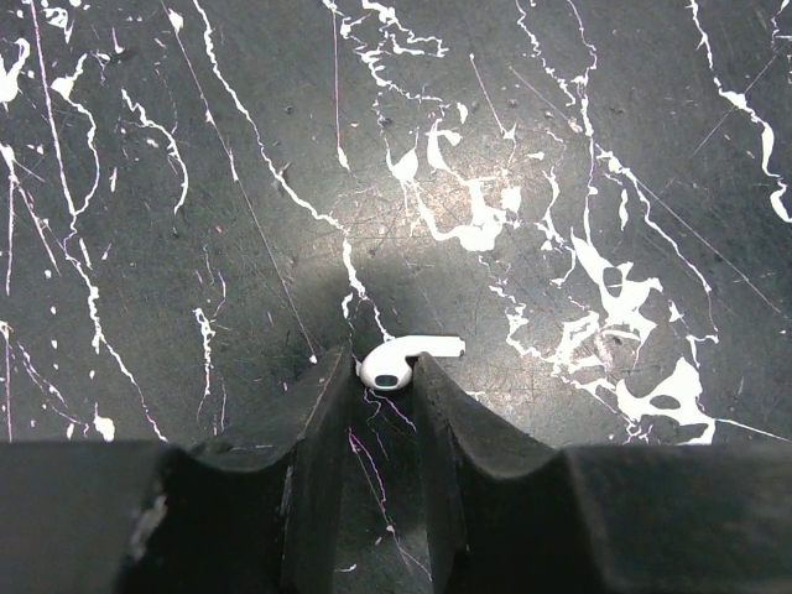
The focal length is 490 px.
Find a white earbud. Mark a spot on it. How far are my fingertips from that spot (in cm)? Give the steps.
Where the fingertips would meet: pixel (381, 362), depth ≈ 14.9 cm
White earbud: pixel (386, 371), depth ≈ 15.0 cm
Ahead = object depth - fingertip depth = 15.0 - 14.9 = 0.1 cm
Right of the fingertips ≈ 0.2 cm
Down from the fingertips ≈ 0.3 cm
Distance = √(ahead² + right² + down²) = √(0.1² + 0.2² + 0.3²) = 0.4 cm
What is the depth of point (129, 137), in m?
0.15
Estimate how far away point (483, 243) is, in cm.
15.1
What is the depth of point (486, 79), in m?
0.15
